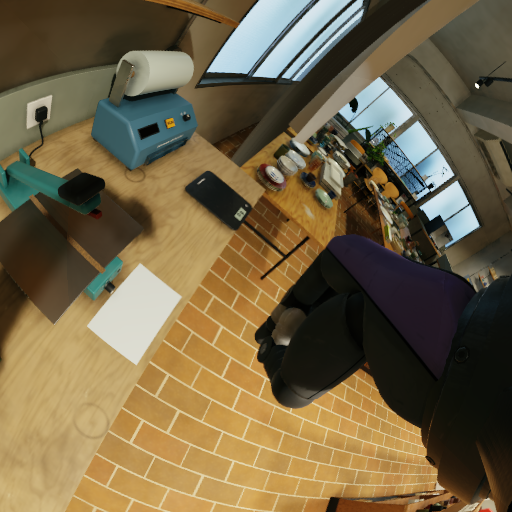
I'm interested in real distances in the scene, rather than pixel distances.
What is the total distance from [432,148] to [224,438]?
6191 mm

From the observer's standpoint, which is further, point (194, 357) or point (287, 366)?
point (194, 357)

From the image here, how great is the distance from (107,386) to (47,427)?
0.533 ft

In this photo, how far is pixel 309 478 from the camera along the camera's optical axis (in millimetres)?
1231

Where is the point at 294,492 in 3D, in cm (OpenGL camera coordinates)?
(27.5, -169.1, -111.1)

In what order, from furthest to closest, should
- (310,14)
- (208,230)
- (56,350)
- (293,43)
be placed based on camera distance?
(293,43)
(310,14)
(208,230)
(56,350)

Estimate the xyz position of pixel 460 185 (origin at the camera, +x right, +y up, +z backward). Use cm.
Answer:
(498.9, 172.0, -420.0)

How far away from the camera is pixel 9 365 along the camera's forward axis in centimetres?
24.4

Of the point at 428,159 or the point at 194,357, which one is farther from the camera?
the point at 428,159

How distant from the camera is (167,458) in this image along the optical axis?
902mm

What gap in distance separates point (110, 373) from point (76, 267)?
0.220m

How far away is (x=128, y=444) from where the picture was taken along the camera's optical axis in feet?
2.744

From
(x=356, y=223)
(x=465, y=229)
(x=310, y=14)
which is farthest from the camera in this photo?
(x=465, y=229)

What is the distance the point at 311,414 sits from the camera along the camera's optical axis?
5.128 ft

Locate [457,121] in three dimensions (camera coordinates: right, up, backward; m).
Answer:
(4.382, 2.925, -3.335)

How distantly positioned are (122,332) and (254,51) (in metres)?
2.055

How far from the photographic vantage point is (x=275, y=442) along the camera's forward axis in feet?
4.225

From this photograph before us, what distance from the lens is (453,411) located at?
3.0 centimetres

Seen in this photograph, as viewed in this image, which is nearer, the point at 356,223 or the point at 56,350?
the point at 56,350

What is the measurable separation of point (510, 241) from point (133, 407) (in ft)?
26.778

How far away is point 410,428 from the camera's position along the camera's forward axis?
220.8cm

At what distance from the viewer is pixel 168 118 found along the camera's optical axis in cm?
65.6

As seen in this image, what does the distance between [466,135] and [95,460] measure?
7.142 meters
